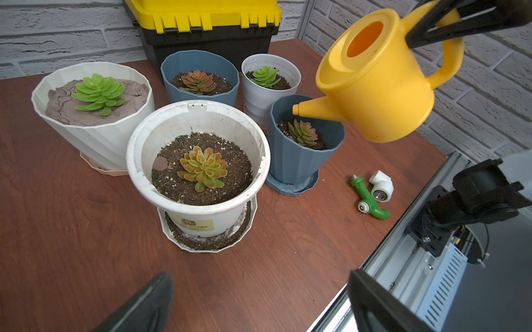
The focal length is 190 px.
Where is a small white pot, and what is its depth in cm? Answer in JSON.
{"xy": [187, 116], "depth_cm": 27.2}
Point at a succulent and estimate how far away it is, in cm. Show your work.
Position in the image: (204, 165)
Opposite edges: (183, 165), (226, 174)
Span in pixels = √((226 − 183)² + (174 − 165)²) = 44 px
Real span ≈ 5.7 cm
Distance = focal length × real span / span in pixels = 190 × 5.7 / 44 = 24.6 cm
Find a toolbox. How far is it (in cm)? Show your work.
Position in the image: (230, 28)
Opposite edges: (140, 37), (271, 37)
Span in pixels = 271 − 140 = 131 px
Real span ≈ 32.2 cm
Distance = focal length × real span / span in pixels = 190 × 32.2 / 131 = 46.7 cm
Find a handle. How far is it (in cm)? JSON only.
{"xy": [453, 45], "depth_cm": 18.8}
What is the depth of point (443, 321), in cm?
31.7
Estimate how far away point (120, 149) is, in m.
0.280
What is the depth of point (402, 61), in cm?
18.5
